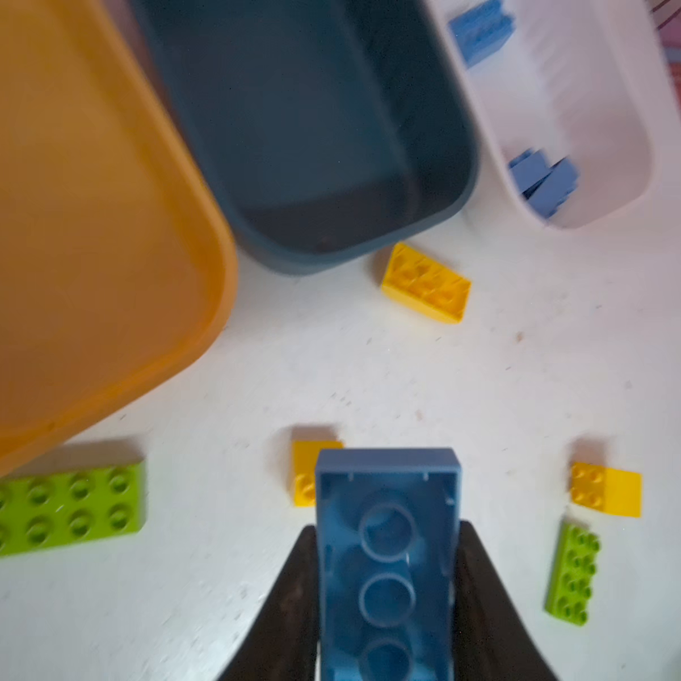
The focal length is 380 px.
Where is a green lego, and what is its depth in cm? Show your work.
Location: (48, 512)
Edge pixels: (52, 475), (65, 544)
Apparent span = sqrt((65 - 52)^2 + (544 - 475)^2) = 70 px
Real span: about 3.1 cm
Distance from the camera = focal length * real span / apparent span = 380 * 3.1 / 70 = 16.8 cm
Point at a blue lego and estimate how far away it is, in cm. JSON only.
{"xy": [385, 492], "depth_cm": 8.1}
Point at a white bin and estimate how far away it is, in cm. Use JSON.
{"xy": [547, 93], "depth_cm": 35.2}
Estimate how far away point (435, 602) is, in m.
0.082
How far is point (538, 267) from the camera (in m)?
0.332
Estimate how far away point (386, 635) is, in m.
0.080
